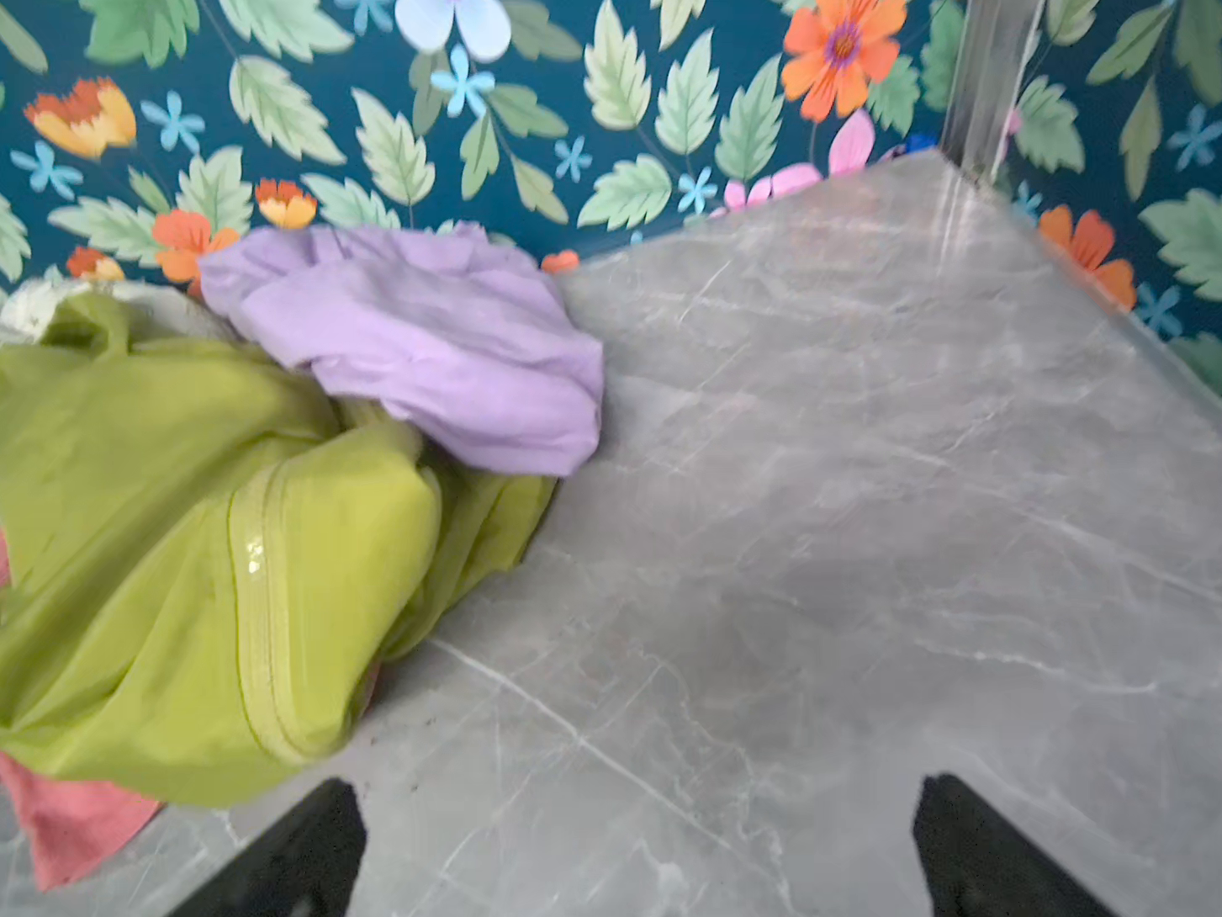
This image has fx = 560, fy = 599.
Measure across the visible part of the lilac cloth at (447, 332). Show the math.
Physical size ~ 21.8 cm
Opposite edges: (250, 233), (600, 409)
Size in pixels = sqrt((600 - 250)**2 + (409 - 233)**2) = 392 px
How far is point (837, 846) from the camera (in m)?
0.212
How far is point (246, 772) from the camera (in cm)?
21.0
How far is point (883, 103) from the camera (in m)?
0.433
